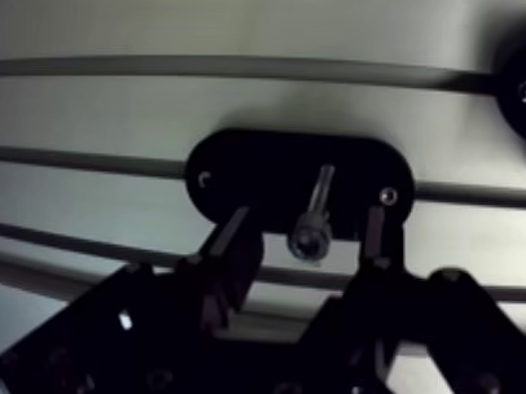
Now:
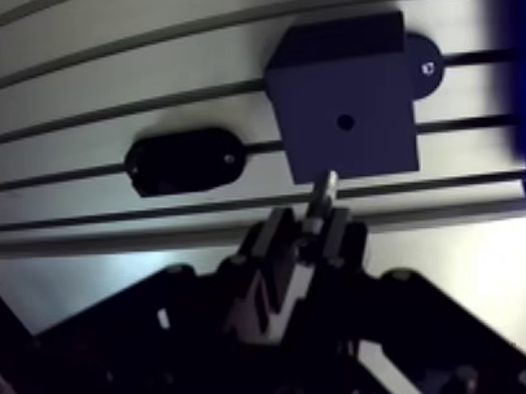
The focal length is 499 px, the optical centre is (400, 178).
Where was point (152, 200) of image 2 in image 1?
hidden
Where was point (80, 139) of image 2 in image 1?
[123, 102]
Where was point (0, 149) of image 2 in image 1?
out of view
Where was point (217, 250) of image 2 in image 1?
hidden
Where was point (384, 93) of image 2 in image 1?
out of view
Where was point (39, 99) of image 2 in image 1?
[83, 15]
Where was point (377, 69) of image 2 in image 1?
out of view
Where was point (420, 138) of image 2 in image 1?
out of view
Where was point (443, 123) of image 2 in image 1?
out of view
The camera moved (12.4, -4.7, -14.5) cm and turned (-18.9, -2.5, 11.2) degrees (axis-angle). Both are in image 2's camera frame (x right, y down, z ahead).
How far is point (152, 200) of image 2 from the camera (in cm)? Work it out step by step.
Match in image 1: hidden, so can't triangulate
Depth ≈ 38.0 cm
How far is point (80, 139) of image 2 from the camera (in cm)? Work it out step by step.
Match in image 1: (123, 102)
Lens distortion: too large to triangulate
Depth ≈ 34.3 cm
